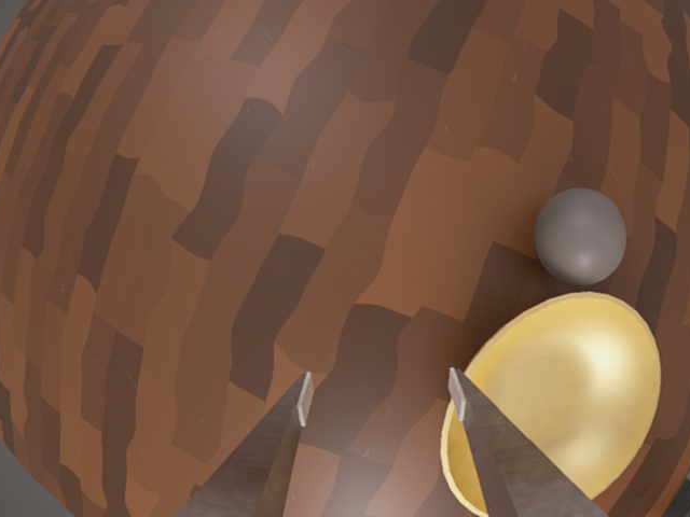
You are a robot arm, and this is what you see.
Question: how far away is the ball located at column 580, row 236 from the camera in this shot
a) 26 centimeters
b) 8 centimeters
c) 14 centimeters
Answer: c

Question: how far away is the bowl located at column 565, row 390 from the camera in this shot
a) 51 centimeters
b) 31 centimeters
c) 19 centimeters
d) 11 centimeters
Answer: c

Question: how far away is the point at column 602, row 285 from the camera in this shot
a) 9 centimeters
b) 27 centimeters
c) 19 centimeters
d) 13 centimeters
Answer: c

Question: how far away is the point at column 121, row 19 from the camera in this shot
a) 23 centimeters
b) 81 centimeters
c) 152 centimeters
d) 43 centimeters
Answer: a

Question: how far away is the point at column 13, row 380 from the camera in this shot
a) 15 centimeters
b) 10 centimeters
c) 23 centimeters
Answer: c

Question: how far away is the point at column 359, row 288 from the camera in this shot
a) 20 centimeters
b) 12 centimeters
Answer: a

